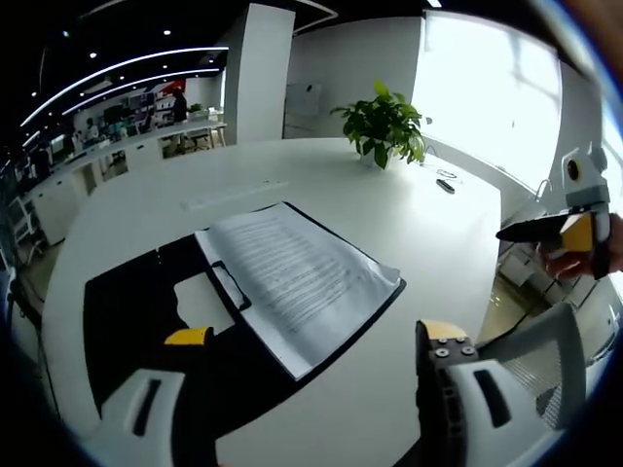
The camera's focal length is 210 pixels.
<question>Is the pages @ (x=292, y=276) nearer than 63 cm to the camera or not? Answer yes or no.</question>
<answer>yes</answer>
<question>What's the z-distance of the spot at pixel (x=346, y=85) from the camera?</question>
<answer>233.6 cm</answer>
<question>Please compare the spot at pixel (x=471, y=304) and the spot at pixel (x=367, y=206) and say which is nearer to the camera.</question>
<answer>the spot at pixel (x=471, y=304)</answer>
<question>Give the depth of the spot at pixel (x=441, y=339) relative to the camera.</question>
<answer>7.0 cm</answer>
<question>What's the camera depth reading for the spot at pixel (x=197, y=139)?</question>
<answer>337.1 cm</answer>
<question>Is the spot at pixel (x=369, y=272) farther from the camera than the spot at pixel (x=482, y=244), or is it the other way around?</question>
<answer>the spot at pixel (x=482, y=244)</answer>
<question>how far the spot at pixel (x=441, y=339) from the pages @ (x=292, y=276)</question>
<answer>22.7 cm</answer>
